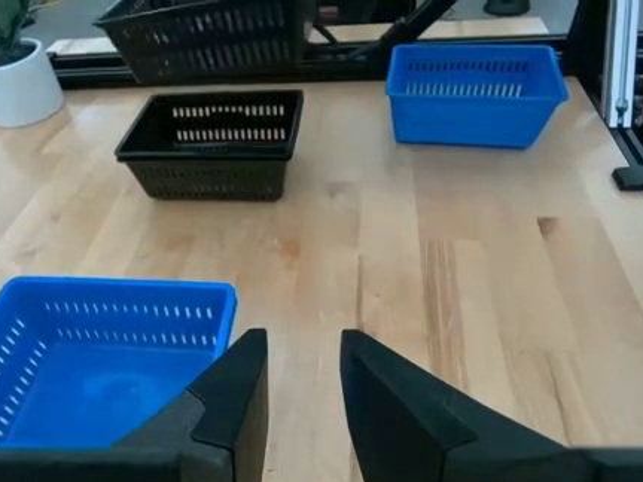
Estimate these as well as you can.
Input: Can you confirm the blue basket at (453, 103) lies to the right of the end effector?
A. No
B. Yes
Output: B
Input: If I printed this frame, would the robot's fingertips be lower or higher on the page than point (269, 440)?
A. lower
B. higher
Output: B
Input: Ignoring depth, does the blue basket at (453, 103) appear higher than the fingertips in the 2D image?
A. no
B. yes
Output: B
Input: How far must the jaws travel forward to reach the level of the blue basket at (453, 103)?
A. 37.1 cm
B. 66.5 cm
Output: A
